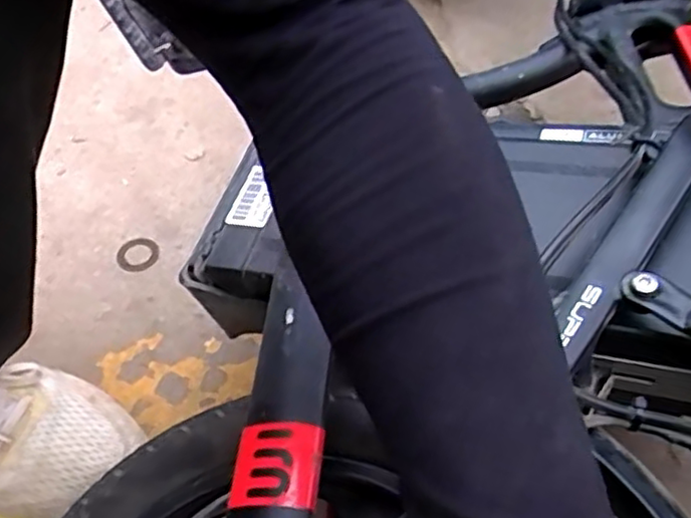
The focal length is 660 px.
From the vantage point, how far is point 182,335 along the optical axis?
0.56 m

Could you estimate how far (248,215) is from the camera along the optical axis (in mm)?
444

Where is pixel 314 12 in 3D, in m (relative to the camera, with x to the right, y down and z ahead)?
(-0.009, -0.076, 0.206)

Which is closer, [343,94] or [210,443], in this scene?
[343,94]

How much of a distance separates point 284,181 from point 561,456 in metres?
0.12

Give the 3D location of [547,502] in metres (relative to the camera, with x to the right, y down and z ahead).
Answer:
(0.050, 0.060, 0.161)

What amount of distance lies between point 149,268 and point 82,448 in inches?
7.53

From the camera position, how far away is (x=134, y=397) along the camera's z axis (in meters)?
0.52

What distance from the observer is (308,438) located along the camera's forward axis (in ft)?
1.02

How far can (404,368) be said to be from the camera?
19.0cm

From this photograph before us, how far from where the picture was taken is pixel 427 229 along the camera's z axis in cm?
18.8

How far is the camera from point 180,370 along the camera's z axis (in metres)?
0.54

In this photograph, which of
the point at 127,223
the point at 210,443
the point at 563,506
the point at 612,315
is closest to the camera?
the point at 563,506

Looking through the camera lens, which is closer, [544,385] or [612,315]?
[544,385]

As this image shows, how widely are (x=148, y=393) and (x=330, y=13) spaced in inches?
15.52

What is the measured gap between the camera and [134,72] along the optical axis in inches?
29.75

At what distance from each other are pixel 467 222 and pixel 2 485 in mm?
380

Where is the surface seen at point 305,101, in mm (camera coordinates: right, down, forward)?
(-12, -50, 210)

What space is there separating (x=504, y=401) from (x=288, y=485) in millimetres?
157

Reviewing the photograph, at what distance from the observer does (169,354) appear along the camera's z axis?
546mm

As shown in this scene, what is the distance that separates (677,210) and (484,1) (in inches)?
27.94

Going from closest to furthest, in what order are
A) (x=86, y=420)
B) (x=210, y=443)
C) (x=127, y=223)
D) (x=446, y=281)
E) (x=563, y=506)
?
(x=563, y=506) → (x=446, y=281) → (x=210, y=443) → (x=86, y=420) → (x=127, y=223)

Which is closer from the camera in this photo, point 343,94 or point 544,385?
point 544,385
